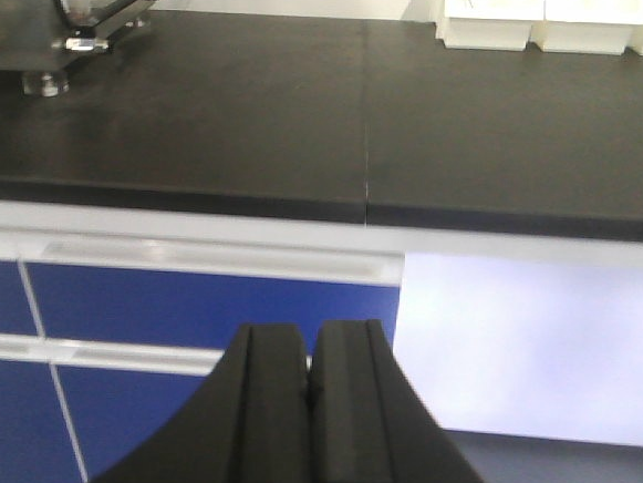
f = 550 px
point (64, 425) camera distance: 69.8 cm
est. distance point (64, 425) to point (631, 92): 88.1 cm
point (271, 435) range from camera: 8.5 cm
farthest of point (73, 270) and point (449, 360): point (449, 360)
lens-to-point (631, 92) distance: 77.3 cm
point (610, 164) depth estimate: 57.8 cm
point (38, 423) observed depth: 69.8 cm
